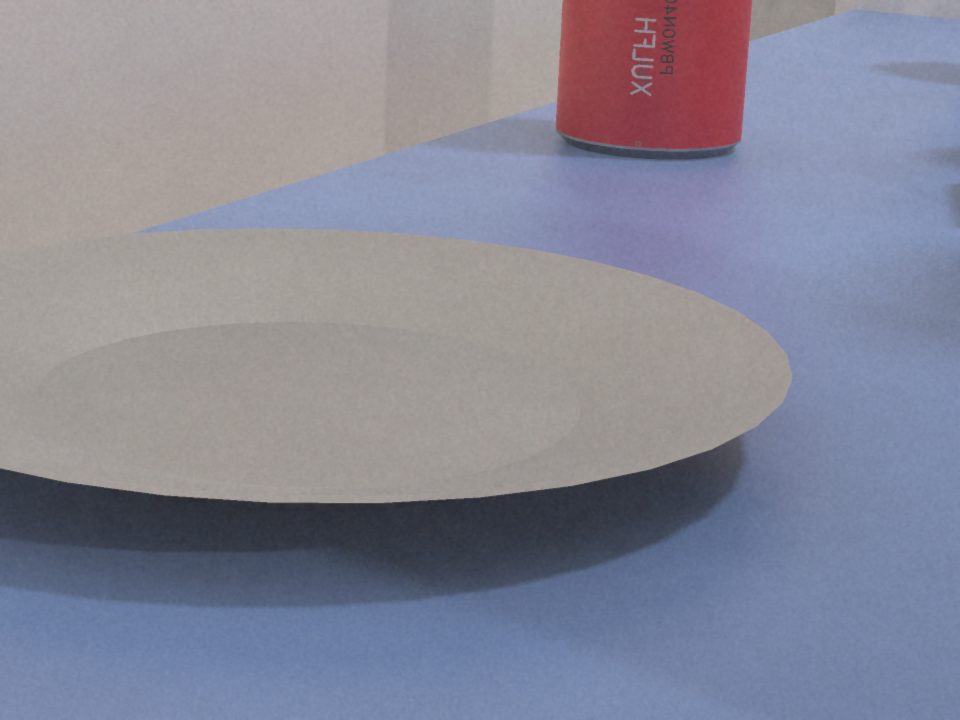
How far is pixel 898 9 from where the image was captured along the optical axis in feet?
4.298

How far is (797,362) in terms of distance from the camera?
536mm

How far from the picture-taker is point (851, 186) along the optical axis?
76.4cm

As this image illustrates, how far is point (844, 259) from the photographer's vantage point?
0.651 m

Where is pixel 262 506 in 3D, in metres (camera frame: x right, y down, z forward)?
(-0.043, 0.029, 0.414)

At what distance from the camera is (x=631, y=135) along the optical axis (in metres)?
0.793

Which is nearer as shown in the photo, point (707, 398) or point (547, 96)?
point (707, 398)

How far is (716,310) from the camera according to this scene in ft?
1.685

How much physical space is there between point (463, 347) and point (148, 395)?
8.7 cm

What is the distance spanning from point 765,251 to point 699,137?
14.9cm

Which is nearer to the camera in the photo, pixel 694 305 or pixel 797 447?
pixel 797 447

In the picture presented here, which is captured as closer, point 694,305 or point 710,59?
point 694,305

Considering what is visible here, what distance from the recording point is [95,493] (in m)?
0.421

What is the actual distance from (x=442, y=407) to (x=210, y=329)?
0.083 metres

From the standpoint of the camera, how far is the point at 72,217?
752 mm

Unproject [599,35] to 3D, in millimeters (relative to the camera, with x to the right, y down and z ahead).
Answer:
(45, -123, 790)

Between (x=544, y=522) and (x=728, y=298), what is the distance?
19.6 cm
